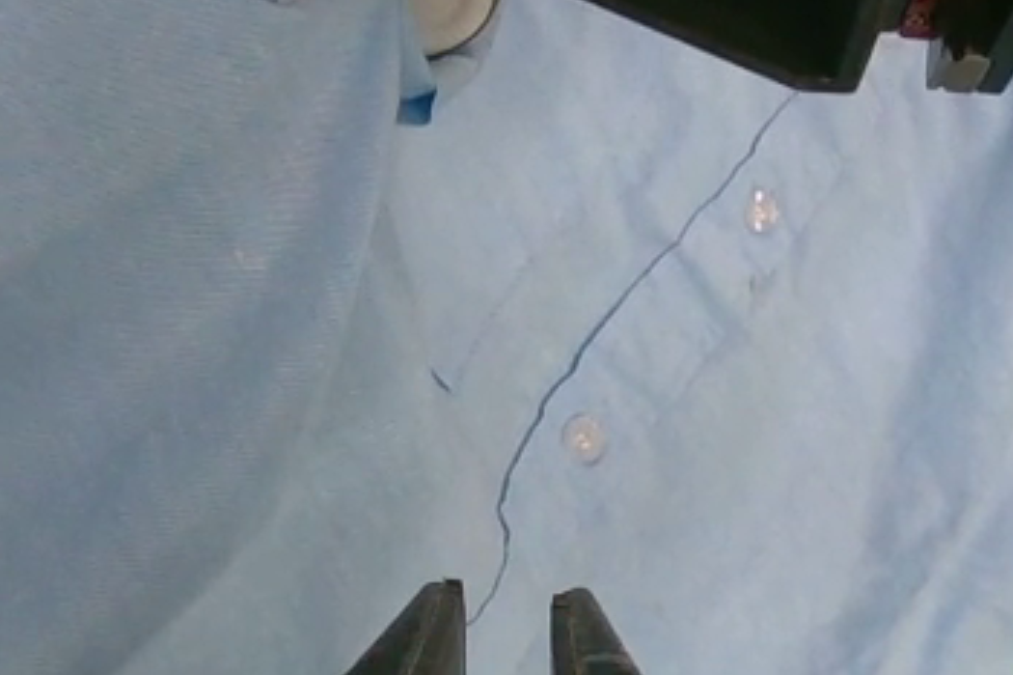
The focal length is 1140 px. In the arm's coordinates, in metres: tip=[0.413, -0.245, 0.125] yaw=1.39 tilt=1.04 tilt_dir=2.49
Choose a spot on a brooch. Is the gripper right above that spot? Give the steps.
Brooch: pixel (452, 4)
Where the gripper would land: (265, 572)
Offset right in the picture ≈ 0.013 m
Offset up in the picture ≈ 0.094 m
Picture right, in the arm's axes = (cos(yaw), sin(yaw)) = (cos(1.39), sin(1.39)) = (0.180, 0.984)
Picture up, in the arm's axes = (-sin(yaw), cos(yaw)) = (-0.984, 0.180)
Move = offset right × picture right + offset up × picture up = 0.013 × (0.180, 0.984) + 0.094 × (-0.984, 0.180) = (-0.090, 0.030) m
New position = tip + move = (0.413, -0.245) + (-0.090, 0.030) = (0.323, -0.215) m
Distance to move = √((-0.090)² + 0.030²) = 0.095 m
Lined up (within 0.02 m)? 0.095 ≥ 0.02, so no
